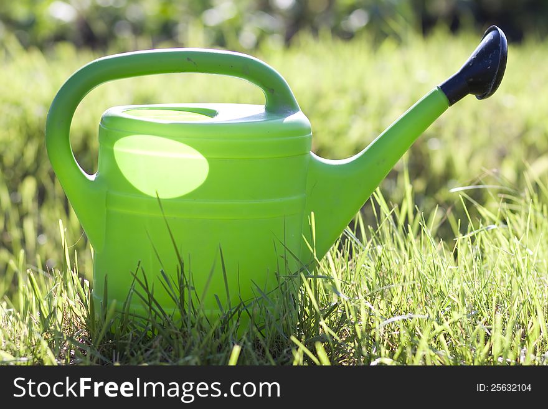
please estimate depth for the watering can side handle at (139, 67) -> Around 130 centimetres
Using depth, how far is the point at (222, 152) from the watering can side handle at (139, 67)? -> Around 15 centimetres
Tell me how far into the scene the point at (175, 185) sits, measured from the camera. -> Around 128 centimetres
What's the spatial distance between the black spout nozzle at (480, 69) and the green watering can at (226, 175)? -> Around 35 centimetres
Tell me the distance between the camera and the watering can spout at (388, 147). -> Around 138 centimetres
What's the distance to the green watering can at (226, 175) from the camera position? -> Around 128 centimetres
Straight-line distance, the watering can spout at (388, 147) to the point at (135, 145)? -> Around 33 centimetres
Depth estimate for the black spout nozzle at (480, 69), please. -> Around 134 centimetres
